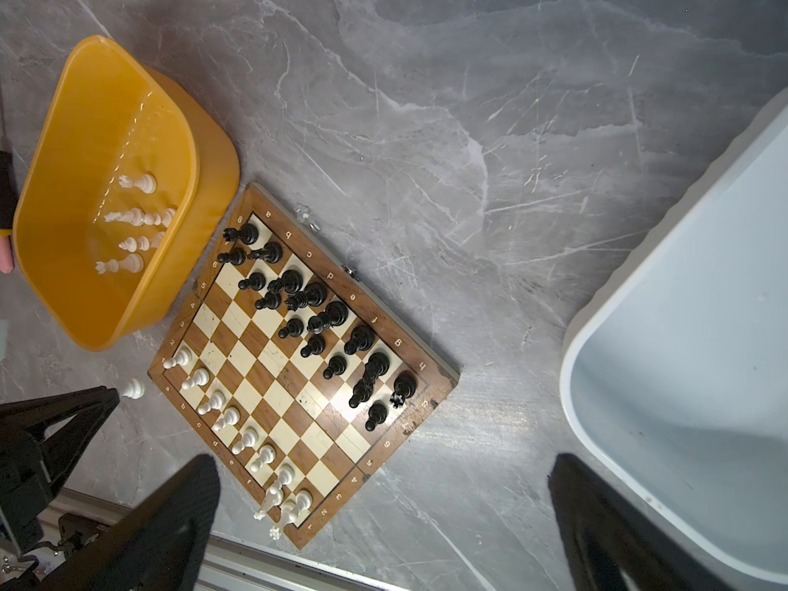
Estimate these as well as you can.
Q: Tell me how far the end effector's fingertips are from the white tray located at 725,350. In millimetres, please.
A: 254 mm from the fingertips.
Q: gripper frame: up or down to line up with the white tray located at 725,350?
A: You'd move down.
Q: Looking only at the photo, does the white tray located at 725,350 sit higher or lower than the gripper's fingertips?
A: The white tray located at 725,350 is higher in the photo.
